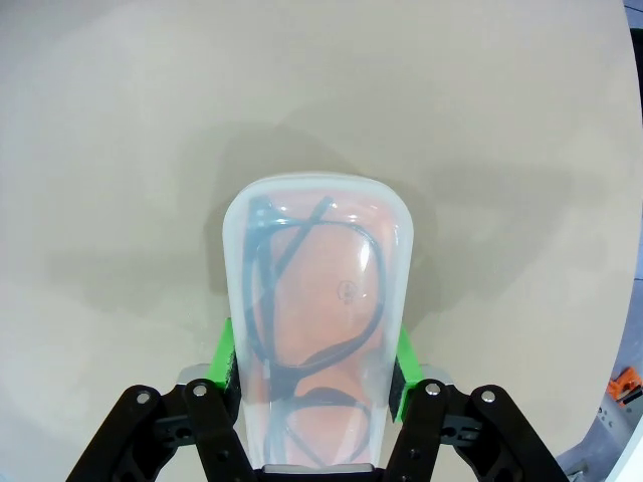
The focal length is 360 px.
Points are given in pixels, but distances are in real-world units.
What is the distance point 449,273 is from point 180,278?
0.114m

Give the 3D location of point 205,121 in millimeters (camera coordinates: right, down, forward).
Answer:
(-43, -47, 123)

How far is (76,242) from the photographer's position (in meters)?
0.140

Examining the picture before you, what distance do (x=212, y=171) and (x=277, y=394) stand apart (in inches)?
3.34

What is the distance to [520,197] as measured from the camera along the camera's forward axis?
13.4cm

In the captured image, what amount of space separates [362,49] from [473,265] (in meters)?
0.097

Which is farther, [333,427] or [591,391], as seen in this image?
[591,391]

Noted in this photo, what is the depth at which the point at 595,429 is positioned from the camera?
1.314 m

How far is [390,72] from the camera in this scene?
0.117 metres

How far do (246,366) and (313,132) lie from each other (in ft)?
0.280

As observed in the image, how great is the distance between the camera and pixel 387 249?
0.111 m

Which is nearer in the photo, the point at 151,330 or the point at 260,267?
the point at 260,267

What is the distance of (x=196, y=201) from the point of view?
13.4 centimetres

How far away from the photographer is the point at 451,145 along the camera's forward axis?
0.416 ft

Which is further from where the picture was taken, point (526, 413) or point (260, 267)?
point (526, 413)

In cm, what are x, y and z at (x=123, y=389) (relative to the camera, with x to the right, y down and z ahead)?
(-11.1, 7.9, 17.1)

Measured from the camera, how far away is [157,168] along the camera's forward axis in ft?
0.423

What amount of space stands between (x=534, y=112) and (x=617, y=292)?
11.5cm

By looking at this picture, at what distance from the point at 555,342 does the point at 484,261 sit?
7.4cm

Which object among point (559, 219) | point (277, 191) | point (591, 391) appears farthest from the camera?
point (591, 391)

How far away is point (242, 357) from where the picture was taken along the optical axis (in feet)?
0.387

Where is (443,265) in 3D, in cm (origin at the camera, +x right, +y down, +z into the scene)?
(5.0, 0.7, 14.4)

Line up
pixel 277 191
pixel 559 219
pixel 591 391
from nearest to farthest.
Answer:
pixel 277 191 < pixel 559 219 < pixel 591 391
